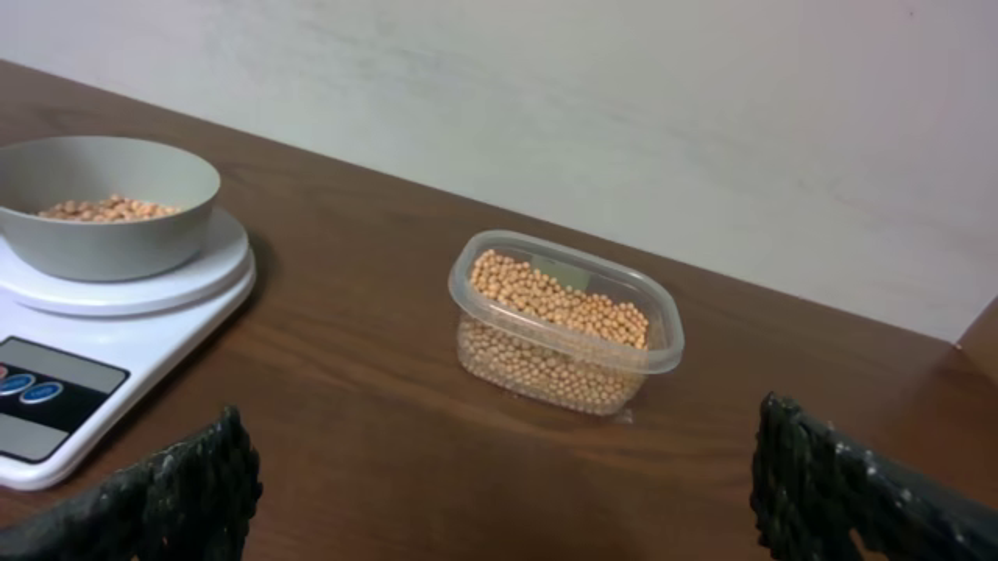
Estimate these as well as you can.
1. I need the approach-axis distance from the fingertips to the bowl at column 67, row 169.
24.7 cm
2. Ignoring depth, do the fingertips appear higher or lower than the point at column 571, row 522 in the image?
Higher
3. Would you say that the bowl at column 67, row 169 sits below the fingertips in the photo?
No
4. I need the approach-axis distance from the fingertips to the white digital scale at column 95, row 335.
16.1 cm
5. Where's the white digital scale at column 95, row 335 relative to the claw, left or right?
Left
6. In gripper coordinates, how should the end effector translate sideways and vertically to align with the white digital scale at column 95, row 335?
21.7 cm to the left; 7.0 cm down
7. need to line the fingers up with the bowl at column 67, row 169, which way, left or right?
Left
